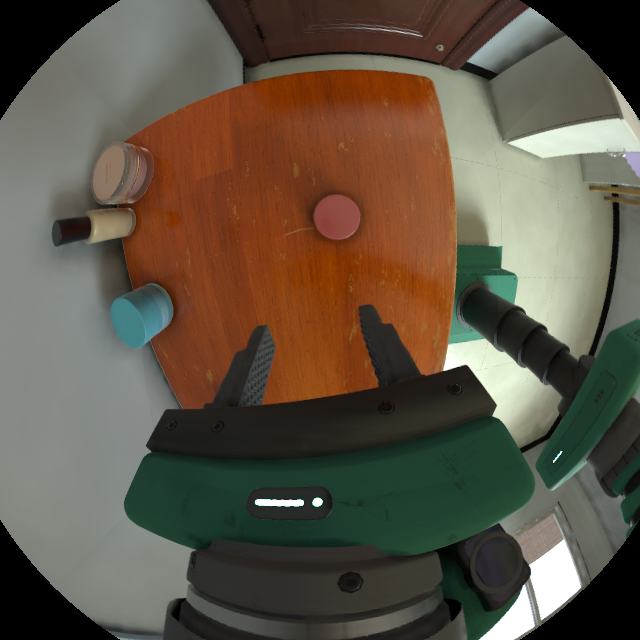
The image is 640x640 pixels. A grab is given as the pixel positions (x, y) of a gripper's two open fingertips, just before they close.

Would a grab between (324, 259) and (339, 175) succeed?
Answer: Yes

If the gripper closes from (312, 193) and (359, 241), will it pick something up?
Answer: Yes

